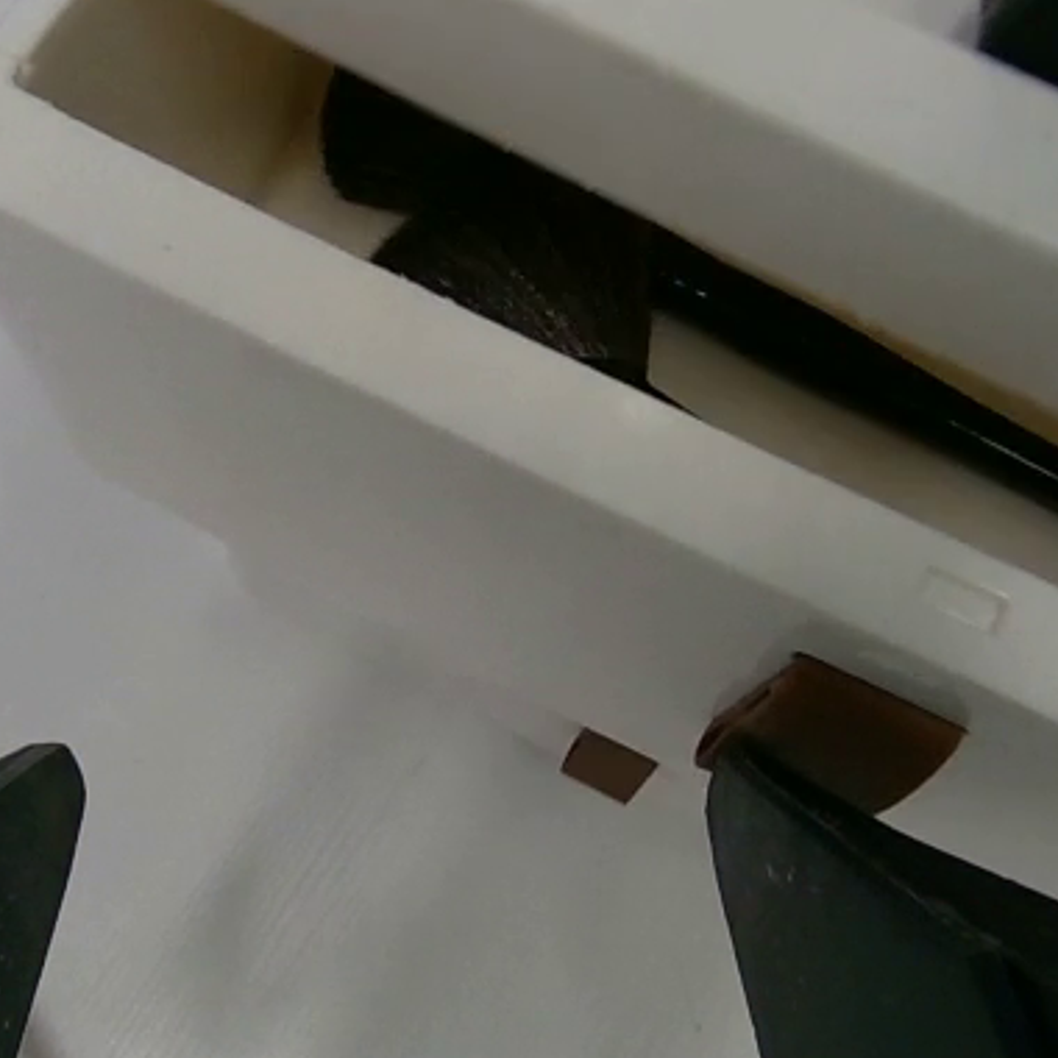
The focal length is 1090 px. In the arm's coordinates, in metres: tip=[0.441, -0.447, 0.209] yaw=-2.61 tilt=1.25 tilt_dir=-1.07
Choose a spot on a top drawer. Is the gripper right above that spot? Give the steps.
Top drawer: at (393, 441)
Where the gripper would land: (357, 923)
Gap right in the picture ~ -0.003 m
Gap up in the picture ~ 0.022 m
Picture right, in the arm's axes = (cos(yaw), sin(yaw)) = (cos(-2.61), sin(-2.61)) = (-0.862, -0.507)
Picture up, in the arm's axes = (-sin(yaw), cos(yaw)) = (0.507, -0.862)
Move = gap right * picture right + gap up * picture up = -0.003 * (-0.862, -0.507) + 0.022 * (0.507, -0.862) = (0.014, -0.017) m
Target = tip + move = (0.441, -0.447) + (0.014, -0.017) = (0.455, -0.464) m
Length of the move = sqrt(0.014**2 + (-0.017)**2) = 0.022 m
Lined up (within 0.02 m)? 0.022 >= 0.02, so no
